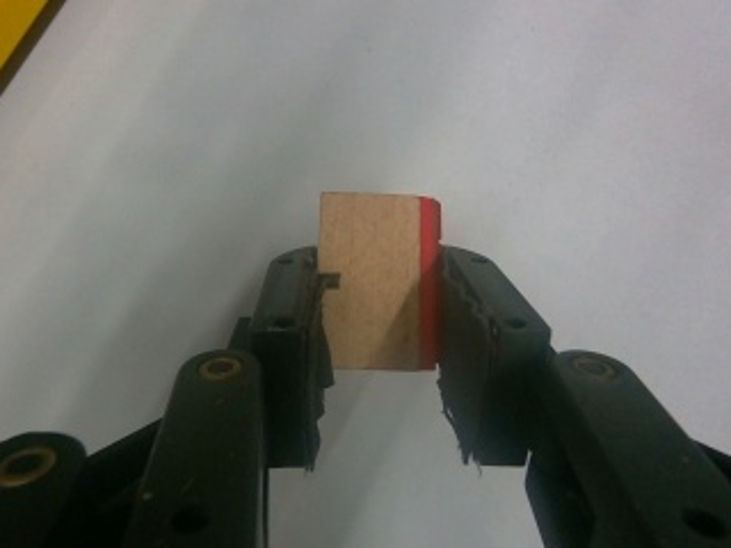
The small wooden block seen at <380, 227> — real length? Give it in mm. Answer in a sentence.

I make the small wooden block seen at <380, 227> about 31mm.

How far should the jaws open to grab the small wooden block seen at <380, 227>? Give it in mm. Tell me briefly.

Maybe 17mm.

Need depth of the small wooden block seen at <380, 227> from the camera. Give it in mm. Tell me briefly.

About 87mm.

